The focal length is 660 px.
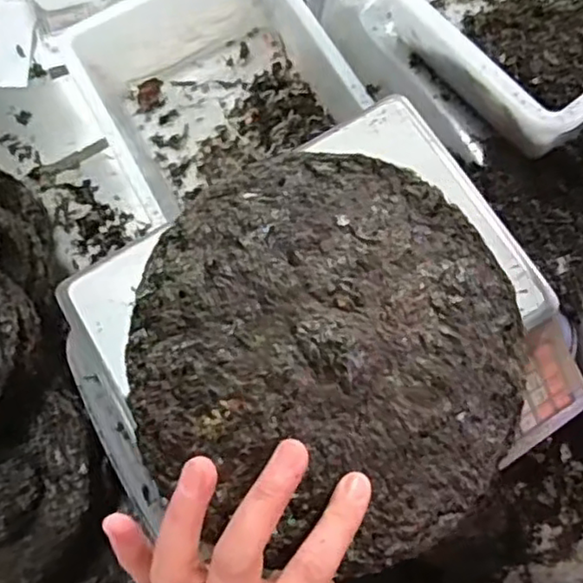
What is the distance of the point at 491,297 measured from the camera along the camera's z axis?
1.126 feet

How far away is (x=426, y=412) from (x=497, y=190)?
0.36 metres

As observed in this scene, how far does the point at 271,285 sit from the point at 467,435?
0.431 feet

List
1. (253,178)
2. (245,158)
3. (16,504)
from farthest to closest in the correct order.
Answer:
(245,158), (16,504), (253,178)

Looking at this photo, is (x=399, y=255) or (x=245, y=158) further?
(x=245, y=158)

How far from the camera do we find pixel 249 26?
3.023 ft

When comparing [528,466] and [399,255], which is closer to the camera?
[399,255]

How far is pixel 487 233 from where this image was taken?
51.1 centimetres

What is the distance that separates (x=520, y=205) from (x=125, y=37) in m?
0.56

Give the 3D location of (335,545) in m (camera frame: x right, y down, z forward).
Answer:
(0.021, 0.114, 0.290)

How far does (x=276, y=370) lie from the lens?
306 millimetres

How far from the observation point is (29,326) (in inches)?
26.85

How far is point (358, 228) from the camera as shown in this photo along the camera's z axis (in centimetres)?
32.5

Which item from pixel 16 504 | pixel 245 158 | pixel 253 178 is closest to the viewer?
pixel 253 178

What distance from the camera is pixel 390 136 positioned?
54.6 centimetres

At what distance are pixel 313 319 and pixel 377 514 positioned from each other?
102 millimetres

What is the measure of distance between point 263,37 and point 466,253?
0.67m

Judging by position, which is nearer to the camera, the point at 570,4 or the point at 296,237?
the point at 296,237

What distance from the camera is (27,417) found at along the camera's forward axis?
68.0 cm

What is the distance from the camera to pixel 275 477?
0.28 metres

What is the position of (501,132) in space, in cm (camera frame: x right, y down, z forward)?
(21.4, -16.0, 65.0)

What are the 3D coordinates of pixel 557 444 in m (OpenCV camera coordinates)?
(0.298, 0.171, 0.691)

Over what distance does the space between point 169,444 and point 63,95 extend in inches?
30.70
